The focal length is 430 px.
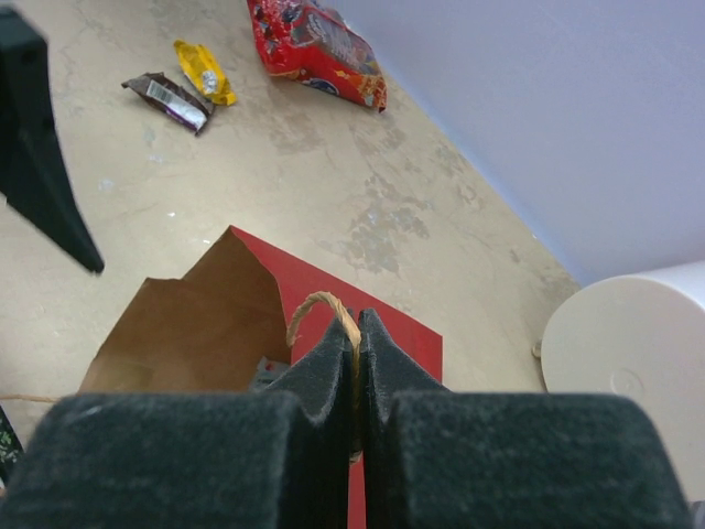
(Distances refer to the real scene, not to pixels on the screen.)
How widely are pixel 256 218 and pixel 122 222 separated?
0.504 feet

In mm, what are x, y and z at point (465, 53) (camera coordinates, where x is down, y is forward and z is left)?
(-347, 686, -169)

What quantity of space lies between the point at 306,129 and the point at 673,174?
1.656 feet

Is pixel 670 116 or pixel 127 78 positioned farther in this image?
pixel 127 78

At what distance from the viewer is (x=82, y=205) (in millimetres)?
491

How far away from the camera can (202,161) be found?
57.1cm

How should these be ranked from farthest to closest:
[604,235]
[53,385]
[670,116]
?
[604,235] > [670,116] > [53,385]

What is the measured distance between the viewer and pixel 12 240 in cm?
44.9

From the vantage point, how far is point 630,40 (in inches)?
20.65

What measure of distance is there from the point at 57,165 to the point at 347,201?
1.417 ft

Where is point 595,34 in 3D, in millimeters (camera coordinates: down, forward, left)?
(-303, 549, -303)

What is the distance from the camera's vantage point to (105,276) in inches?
18.24

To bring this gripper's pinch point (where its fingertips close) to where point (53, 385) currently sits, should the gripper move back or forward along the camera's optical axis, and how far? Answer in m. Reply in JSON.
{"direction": "forward", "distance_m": 0.254}

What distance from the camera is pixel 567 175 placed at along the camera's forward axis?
647 mm

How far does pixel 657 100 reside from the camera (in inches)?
20.92

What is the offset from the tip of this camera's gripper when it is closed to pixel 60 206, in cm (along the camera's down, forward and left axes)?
(-4.8, 6.5, 15.0)

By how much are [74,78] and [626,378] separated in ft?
2.506

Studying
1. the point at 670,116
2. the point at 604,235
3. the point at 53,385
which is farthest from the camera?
the point at 604,235

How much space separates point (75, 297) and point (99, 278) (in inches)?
1.17

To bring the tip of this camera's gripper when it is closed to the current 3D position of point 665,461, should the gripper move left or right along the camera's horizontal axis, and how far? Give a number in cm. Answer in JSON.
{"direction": "right", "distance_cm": 2.4}

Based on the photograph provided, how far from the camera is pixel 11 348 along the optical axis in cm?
40.6

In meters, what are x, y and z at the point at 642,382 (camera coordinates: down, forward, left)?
(0.115, 0.435, -0.288)

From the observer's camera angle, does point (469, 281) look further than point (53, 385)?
Yes

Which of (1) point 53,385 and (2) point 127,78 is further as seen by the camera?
(2) point 127,78

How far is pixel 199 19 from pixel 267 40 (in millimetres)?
147

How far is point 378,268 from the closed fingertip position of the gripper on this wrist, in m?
0.434

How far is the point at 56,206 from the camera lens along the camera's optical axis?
8.46 inches
